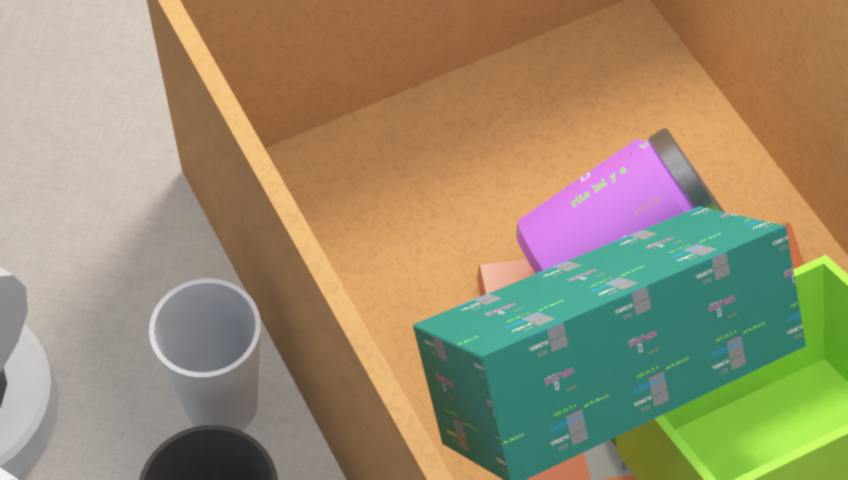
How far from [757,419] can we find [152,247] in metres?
0.429

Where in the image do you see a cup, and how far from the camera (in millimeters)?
(209, 343), 951 millimeters

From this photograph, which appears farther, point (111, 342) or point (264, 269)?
point (111, 342)

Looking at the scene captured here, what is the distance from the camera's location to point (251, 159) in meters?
0.815

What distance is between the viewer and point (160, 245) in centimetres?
103.9

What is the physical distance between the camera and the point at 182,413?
974 mm

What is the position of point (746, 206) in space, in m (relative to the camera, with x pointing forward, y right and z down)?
(1.065, 0.232, -0.024)

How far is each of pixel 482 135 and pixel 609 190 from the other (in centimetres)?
19.2

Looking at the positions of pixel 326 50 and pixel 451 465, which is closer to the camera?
pixel 451 465

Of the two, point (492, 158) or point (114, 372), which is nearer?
point (114, 372)

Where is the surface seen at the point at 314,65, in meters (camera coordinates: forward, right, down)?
(1.028, -0.076, -0.121)

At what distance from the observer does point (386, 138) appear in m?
1.087

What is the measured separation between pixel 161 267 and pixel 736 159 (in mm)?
423

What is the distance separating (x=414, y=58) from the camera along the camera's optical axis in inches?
42.58

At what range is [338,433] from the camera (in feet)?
2.979

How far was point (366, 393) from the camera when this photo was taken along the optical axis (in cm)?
77.4

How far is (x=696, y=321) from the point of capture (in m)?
0.769
